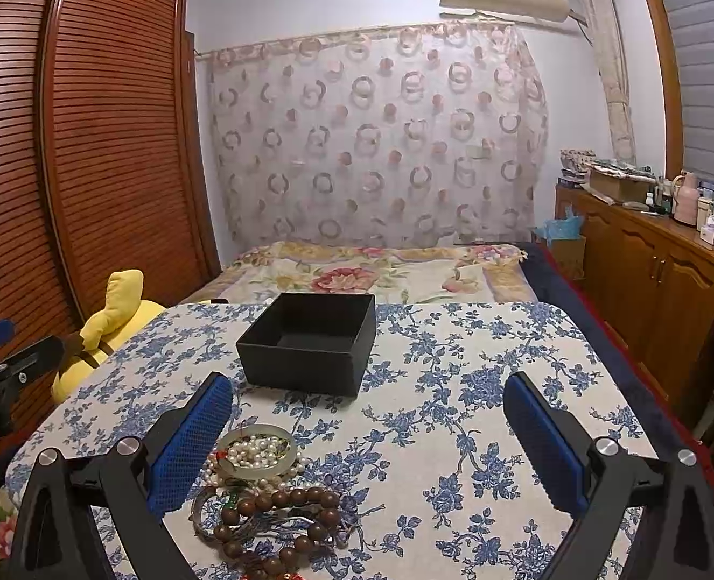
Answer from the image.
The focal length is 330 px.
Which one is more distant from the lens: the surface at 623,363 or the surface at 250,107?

surface at 250,107

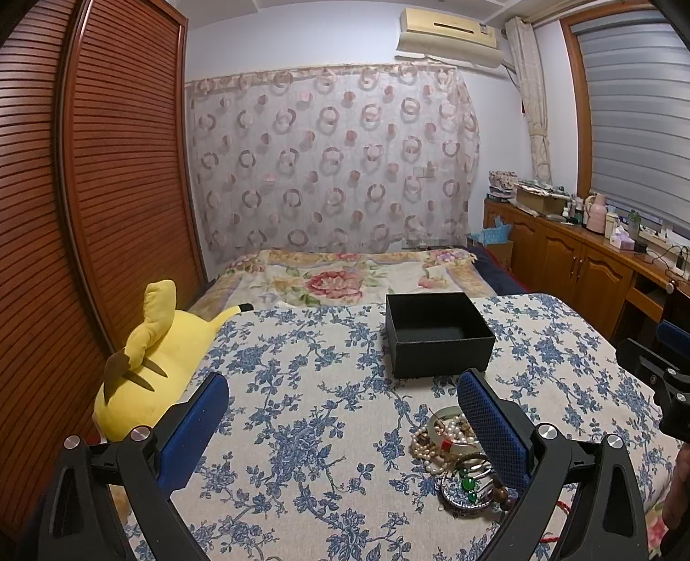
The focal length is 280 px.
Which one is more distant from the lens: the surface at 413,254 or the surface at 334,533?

surface at 413,254

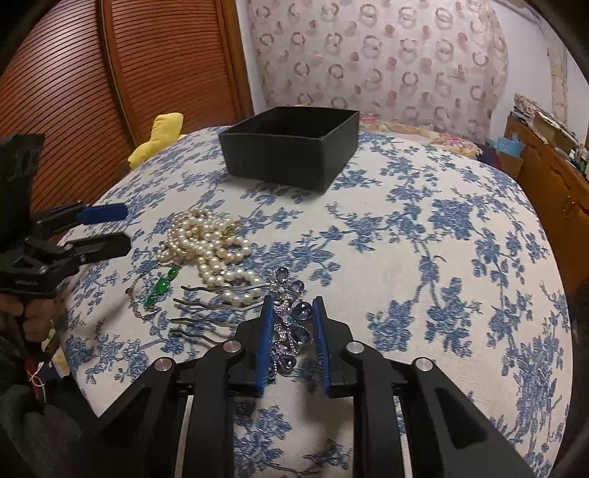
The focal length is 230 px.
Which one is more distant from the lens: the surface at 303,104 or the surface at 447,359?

surface at 303,104

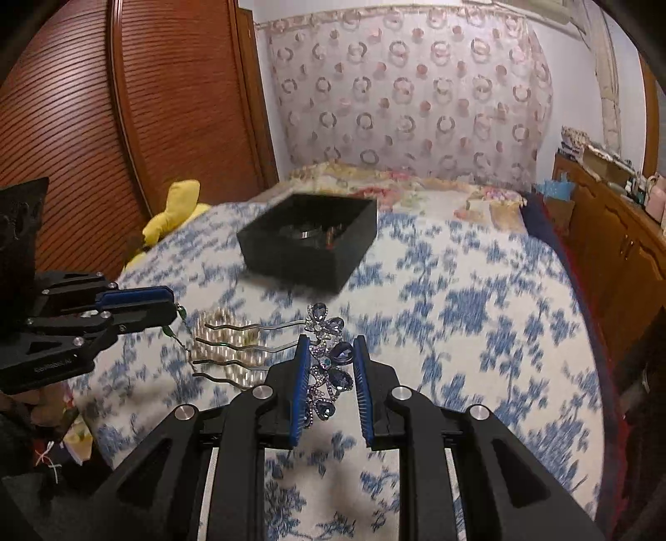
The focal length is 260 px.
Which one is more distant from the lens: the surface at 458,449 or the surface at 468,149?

surface at 468,149

